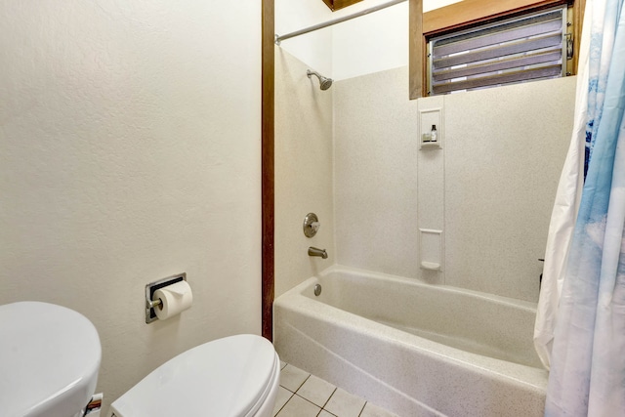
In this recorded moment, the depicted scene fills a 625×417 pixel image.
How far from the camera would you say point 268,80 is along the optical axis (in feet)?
4.65

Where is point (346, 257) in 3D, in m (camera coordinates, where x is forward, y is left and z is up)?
(2.08, -0.27, -0.39)

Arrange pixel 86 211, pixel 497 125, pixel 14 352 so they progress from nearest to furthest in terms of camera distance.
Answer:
pixel 14 352
pixel 86 211
pixel 497 125

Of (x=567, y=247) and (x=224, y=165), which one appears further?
(x=224, y=165)

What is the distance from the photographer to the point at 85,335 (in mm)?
454

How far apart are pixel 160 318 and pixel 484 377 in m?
1.22

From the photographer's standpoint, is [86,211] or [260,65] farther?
[260,65]

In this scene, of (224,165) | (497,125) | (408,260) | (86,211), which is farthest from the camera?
(408,260)

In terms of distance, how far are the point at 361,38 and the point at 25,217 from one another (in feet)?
6.79

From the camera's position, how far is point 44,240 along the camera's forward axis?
0.73 m

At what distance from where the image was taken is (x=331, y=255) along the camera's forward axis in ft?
6.89

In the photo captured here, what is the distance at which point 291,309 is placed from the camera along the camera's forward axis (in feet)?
4.76

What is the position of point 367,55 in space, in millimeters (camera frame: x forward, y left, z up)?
(1874, -396, 1101)

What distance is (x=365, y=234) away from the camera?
1978mm

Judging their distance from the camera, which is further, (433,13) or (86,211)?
(433,13)

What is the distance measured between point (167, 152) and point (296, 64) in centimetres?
107

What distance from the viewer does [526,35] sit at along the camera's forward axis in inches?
60.1

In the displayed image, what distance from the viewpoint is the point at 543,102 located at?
142 cm

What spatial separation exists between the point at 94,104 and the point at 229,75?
587 millimetres

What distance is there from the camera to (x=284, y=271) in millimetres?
1618

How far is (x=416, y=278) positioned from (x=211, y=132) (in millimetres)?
1576

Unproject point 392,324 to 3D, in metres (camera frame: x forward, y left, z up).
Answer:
(1.81, -0.55, -0.81)

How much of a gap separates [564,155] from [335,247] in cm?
150
